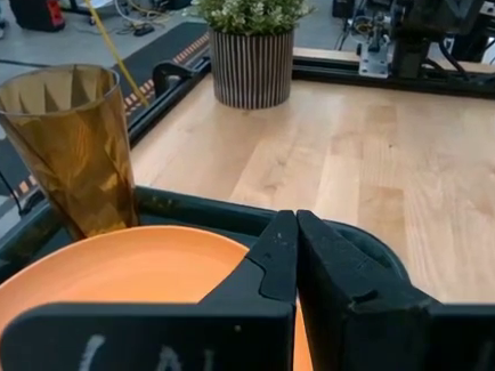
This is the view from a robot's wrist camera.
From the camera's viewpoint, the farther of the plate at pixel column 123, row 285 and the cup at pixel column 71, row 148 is the plate.
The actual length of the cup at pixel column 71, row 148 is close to 0.140 meters.
